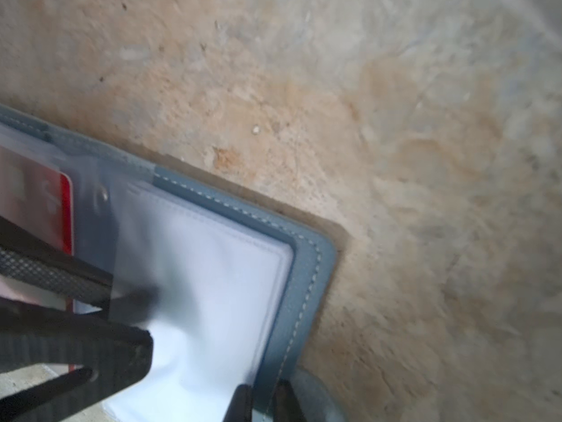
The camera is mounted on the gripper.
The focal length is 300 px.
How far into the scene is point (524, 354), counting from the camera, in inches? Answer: approximately 2.9 inches
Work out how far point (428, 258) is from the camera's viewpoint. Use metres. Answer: approximately 0.076 metres
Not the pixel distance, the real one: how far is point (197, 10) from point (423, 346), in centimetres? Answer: approximately 10.1 centimetres
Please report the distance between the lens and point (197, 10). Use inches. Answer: approximately 3.2 inches
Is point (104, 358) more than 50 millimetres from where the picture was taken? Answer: yes
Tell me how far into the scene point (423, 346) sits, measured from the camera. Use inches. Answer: approximately 3.2 inches
